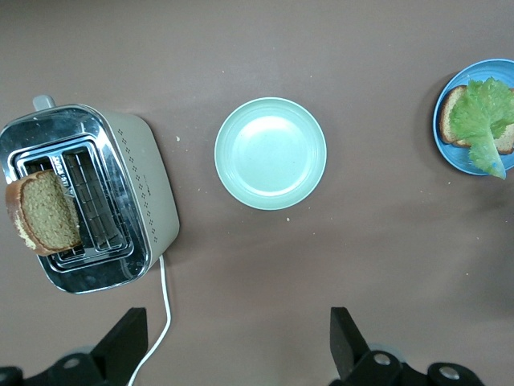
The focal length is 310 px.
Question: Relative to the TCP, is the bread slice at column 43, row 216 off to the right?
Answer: no

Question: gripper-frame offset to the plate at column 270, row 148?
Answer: 0.03 meters to the right; 0.11 meters up; 0.41 meters forward

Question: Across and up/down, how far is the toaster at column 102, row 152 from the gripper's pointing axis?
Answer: 0.19 meters to the left; 0.10 meters up

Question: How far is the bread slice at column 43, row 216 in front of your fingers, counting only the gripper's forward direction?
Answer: 0.22 meters

